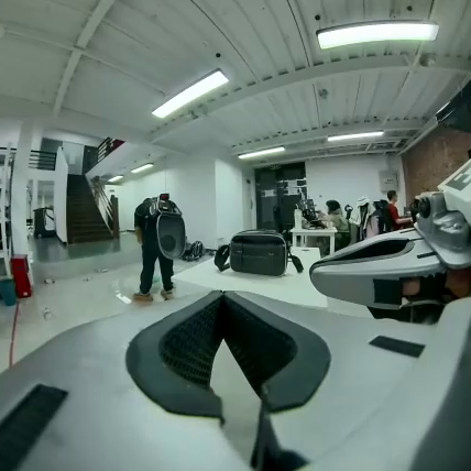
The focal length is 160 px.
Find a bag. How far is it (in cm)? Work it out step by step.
Location: (258, 252)
Opposite edges: (216, 253), (291, 253)
Apparent size = 291 - 216 = 75 px
True size ≈ 33.3 cm
Depth = focal length × true size / apparent size = 160 × 33.3 / 75 = 71.0 cm
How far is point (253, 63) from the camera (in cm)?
157.1
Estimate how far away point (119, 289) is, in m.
1.968
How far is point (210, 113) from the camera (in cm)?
247.3
